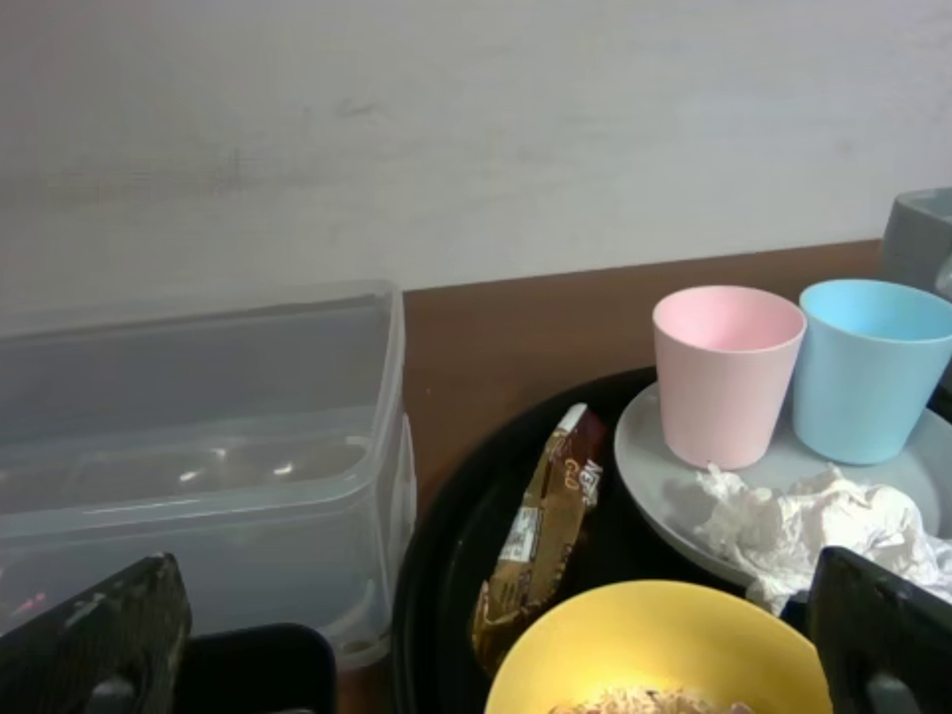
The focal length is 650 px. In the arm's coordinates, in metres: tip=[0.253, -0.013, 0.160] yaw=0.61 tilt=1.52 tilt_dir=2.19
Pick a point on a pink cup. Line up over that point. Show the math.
Pink cup: at (728, 328)
Going straight down, the gripper lands: below the image
Gap right in the image ≈ 0.117 m
Gap up in the image ≈ 0.253 m
Image right, in the arm's axes = (cos(yaw), sin(yaw)) = (cos(0.61), sin(0.61)) = (0.820, 0.573)
Image up, in the arm's axes = (-sin(yaw), cos(yaw)) = (-0.573, 0.820)
Move = gap right × image right + gap up × image up = 0.117 × (0.820, 0.573) + 0.253 × (-0.573, 0.820) = (-0.049, 0.275) m
New position = tip + move = (0.253, -0.013) + (-0.049, 0.275) = (0.204, 0.262) m
Distance to move = √((-0.049)² + 0.275²) = 0.279 m
Lined up to begin with (within 0.02 m)? 0.279 ≥ 0.02, so no
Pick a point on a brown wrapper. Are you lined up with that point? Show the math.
Brown wrapper: at (562, 494)
Going straight down, the gripper lands: below the image
Gap right in the image ≈ 0.020 m
Gap up in the image ≈ 0.185 m
Image right, in the arm's axes = (cos(yaw), sin(yaw)) = (cos(0.61), sin(0.61)) = (0.820, 0.573)
Image up, in the arm's axes = (-sin(yaw), cos(yaw)) = (-0.573, 0.820)
Move = gap right × image right + gap up × image up = 0.020 × (0.820, 0.573) + 0.185 × (-0.573, 0.820) = (-0.090, 0.163) m
New position = tip + move = (0.253, -0.013) + (-0.090, 0.163) = (0.163, 0.150) m
Distance to move = √((-0.090)² + 0.163²) = 0.186 m
Lined up (within 0.02 m)? 0.186 ≥ 0.02, so no
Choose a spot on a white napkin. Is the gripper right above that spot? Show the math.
White napkin: at (772, 526)
Going straight down, the gripper lands: below the image
Gap right in the image ≈ 0.105 m
Gap up in the image ≈ 0.134 m
Image right, in the arm's axes = (cos(yaw), sin(yaw)) = (cos(0.61), sin(0.61)) = (0.820, 0.573)
Image up, in the arm's axes = (-sin(yaw), cos(yaw)) = (-0.573, 0.820)
Move = gap right × image right + gap up × image up = 0.105 × (0.820, 0.573) + 0.134 × (-0.573, 0.820) = (0.009, 0.170) m
New position = tip + move = (0.253, -0.013) + (0.009, 0.170) = (0.262, 0.157) m
Distance to move = √(0.009² + 0.170²) = 0.170 m
Lined up (within 0.02 m)? 0.170 ≥ 0.02, so no
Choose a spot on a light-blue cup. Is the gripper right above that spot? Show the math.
Light-blue cup: at (879, 405)
Going straight down, the gripper lands: below the image
Gap right in the image ≈ 0.180 m
Gap up in the image ≈ 0.202 m
Image right, in the arm's axes = (cos(yaw), sin(yaw)) = (cos(0.61), sin(0.61)) = (0.820, 0.573)
Image up, in the arm's axes = (-sin(yaw), cos(yaw)) = (-0.573, 0.820)
Move = gap right × image right + gap up × image up = 0.180 × (0.820, 0.573) + 0.202 × (-0.573, 0.820) = (0.032, 0.269) m
New position = tip + move = (0.253, -0.013) + (0.032, 0.269) = (0.285, 0.256) m
Distance to move = √(0.032² + 0.269²) = 0.271 m
Lined up (within 0.02 m)? 0.271 ≥ 0.02, so no
